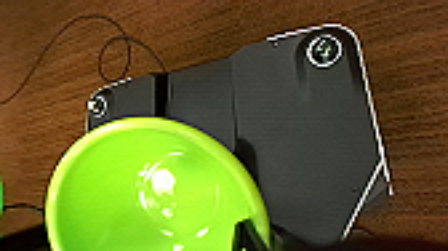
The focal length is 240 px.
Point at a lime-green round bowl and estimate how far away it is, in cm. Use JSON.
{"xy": [153, 190], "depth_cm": 17.4}
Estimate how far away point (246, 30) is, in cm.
58.8
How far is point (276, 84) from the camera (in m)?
0.438
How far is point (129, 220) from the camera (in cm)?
16.4
